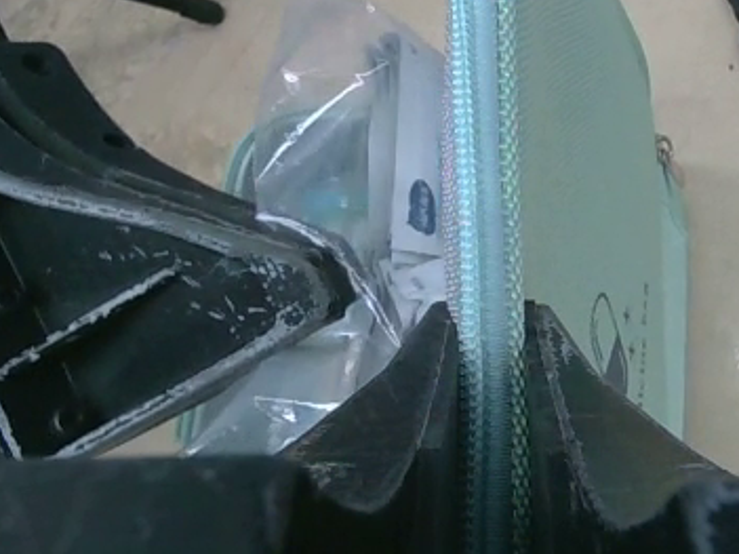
* **depth diff the point at [542, 1] - the point at [466, 184]:** 2.3 cm
* **the point at [590, 371] depth value:** 10.4 cm
* **the point at [695, 420] distance from the point at [590, 371]:** 31.5 cm
* **distant one of the point at [603, 382], the point at [182, 344]:** the point at [182, 344]
* **depth separation the point at [500, 215] to the point at [695, 420]:** 26.8 cm
* **the point at [466, 184] ↔ the point at [542, 1] distance:** 4.6 cm
